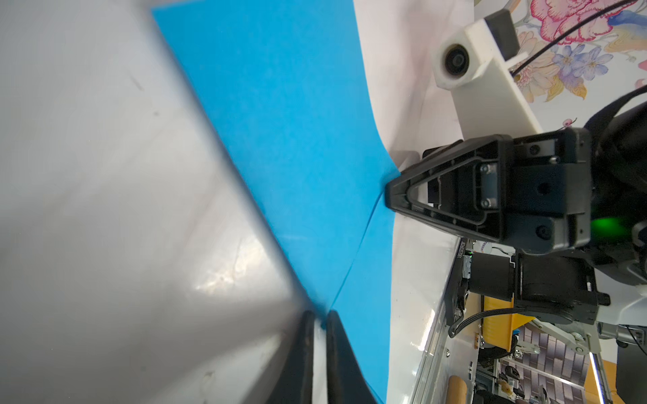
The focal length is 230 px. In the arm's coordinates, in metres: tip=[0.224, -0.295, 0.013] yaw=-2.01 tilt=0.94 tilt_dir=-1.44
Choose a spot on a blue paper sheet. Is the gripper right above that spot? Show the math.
Blue paper sheet: at (270, 58)
Where the gripper would land: (307, 322)
Error right in the image ≈ -0.028 m
Error up in the image ≈ 0.090 m
Image right, in the arm's axes = (cos(yaw), sin(yaw)) = (cos(-2.01), sin(-2.01)) = (-0.425, -0.905)
Image up, in the arm's axes = (-sin(yaw), cos(yaw)) = (0.905, -0.425)
Move = error right × image right + error up × image up = -0.028 × (-0.425, -0.905) + 0.090 × (0.905, -0.425) = (0.093, -0.013) m
Target = tip + move = (0.224, -0.295) + (0.093, -0.013) = (0.317, -0.308) m
Length of the move = √(0.093² + (-0.013)²) = 0.094 m
Lined up (within 0.02 m)? 0.094 ≥ 0.02, so no
